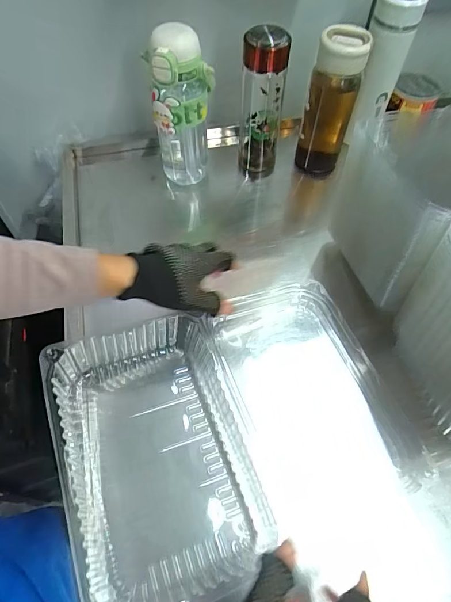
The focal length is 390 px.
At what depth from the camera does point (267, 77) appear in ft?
1.779

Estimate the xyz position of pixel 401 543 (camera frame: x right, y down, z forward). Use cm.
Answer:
(17.9, 24.6, 40.1)

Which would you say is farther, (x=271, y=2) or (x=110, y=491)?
(x=271, y=2)

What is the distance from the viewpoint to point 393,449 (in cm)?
44.3

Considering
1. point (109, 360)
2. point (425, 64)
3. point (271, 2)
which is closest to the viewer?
point (109, 360)

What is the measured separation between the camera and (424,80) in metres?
0.662

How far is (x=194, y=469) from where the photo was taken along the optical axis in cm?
42.6

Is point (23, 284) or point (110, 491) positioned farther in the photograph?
point (110, 491)

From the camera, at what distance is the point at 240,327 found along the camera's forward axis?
1.752 feet

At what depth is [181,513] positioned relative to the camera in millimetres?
401

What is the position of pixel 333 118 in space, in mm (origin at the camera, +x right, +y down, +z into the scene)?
(168, -281, 609)

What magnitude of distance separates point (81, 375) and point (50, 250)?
163 mm

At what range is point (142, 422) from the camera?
17.75 inches

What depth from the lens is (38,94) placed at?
2.135 feet

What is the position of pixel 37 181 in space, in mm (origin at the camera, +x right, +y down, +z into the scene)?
(-356, -227, 746)

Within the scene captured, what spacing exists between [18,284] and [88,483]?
208mm

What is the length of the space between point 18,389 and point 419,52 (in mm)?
917

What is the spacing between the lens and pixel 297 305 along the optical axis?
523 mm

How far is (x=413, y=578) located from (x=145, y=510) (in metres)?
0.272

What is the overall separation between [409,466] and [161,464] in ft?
0.886

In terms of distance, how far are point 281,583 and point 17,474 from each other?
0.757m

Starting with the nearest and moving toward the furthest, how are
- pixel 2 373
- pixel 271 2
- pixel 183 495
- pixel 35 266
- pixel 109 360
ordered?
pixel 35 266, pixel 183 495, pixel 109 360, pixel 271 2, pixel 2 373

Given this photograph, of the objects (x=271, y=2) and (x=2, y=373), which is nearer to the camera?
(x=271, y=2)
